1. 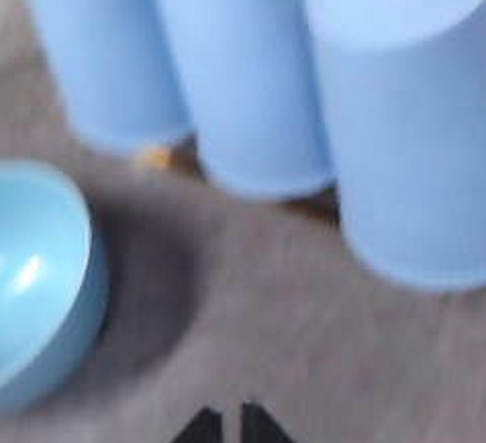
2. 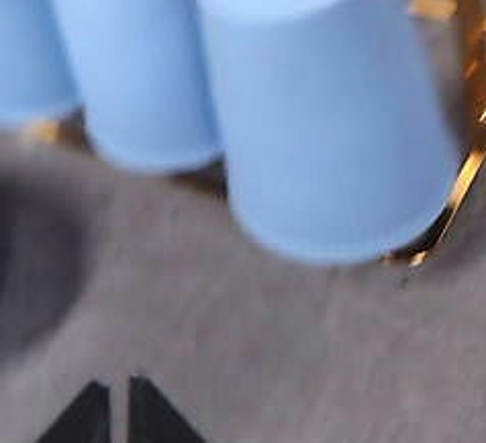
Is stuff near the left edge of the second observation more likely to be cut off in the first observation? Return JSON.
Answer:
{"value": "no"}
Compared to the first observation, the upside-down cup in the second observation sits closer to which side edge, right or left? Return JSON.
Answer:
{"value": "left"}
